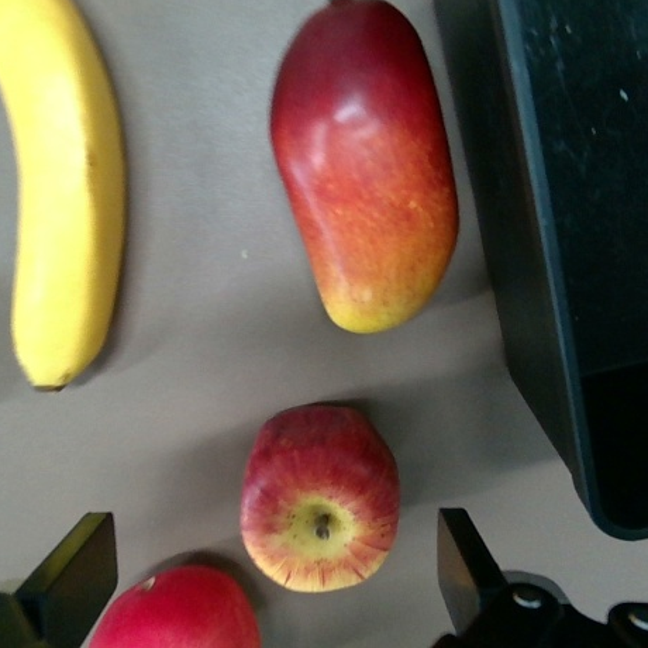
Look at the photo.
how far from the apple at (320, 493) are the gripper tips right now
Options: 7.2 cm | 3.9 cm

3.9 cm

how far left-right is the banana relative to the hand
Options: left: 9.5 cm | right: 9.5 cm

left: 9.5 cm

State the up/down offset of the banana from the gripper's pointing line in the gripper frame.
Options: down: 16.4 cm | up: 16.4 cm

up: 16.4 cm

Would the hand remain short of the banana following a 3 cm forward move along its axis?
Options: Yes | No

Yes

